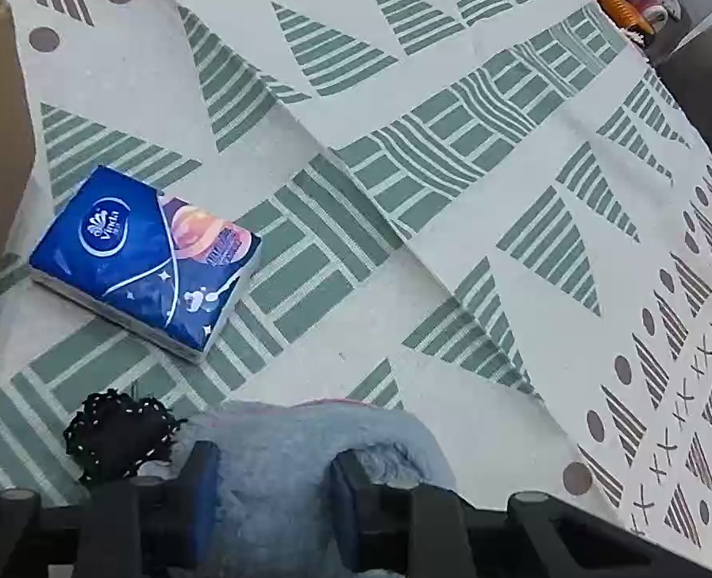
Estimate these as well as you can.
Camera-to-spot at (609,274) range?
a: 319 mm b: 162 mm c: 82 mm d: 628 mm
a

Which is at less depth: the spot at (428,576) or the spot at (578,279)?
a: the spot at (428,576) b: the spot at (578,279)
a

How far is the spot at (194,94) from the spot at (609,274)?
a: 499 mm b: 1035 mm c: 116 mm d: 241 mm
d

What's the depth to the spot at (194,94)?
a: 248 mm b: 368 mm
a

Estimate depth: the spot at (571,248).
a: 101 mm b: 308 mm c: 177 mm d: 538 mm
b

